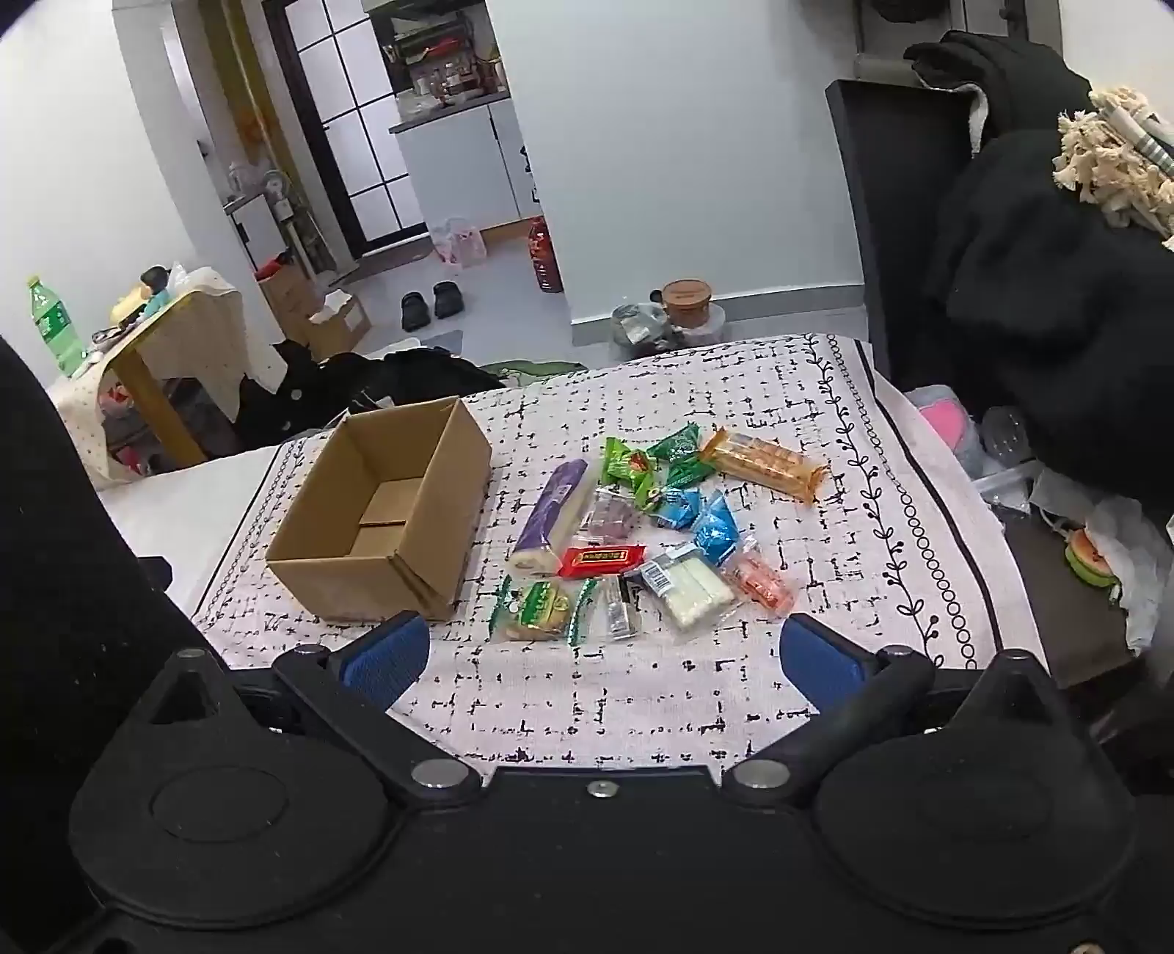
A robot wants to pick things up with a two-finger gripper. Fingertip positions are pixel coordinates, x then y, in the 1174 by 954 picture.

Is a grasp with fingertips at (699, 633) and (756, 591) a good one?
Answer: No

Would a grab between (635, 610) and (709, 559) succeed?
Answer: Yes

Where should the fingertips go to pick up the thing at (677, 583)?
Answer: [[646, 606], [701, 566]]

